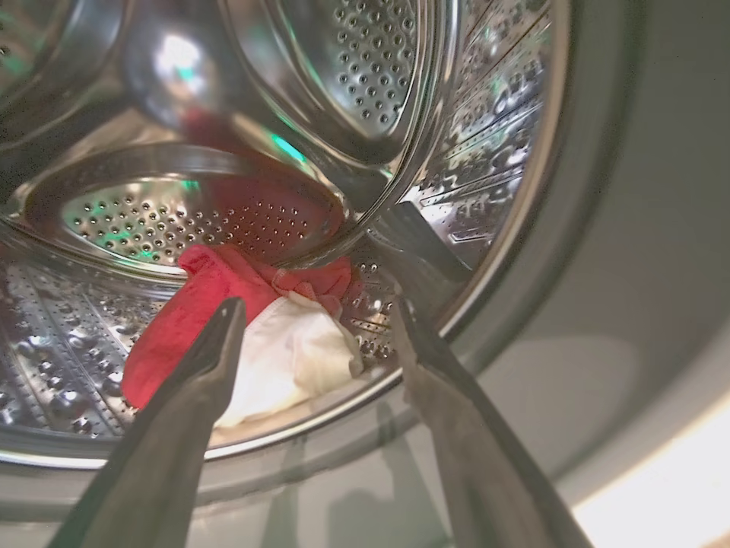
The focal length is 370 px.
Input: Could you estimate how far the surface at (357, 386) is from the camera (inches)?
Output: 8.8
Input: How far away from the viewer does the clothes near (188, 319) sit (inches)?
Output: 10.3
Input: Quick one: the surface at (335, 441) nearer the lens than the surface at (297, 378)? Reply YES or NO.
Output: YES.
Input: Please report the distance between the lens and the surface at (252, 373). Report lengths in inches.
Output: 9.1
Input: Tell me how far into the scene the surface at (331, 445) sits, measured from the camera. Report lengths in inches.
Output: 7.9
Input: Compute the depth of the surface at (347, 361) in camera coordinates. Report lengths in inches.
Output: 9.4
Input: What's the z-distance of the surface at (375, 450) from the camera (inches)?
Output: 7.2
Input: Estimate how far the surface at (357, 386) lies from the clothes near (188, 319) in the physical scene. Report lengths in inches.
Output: 5.3
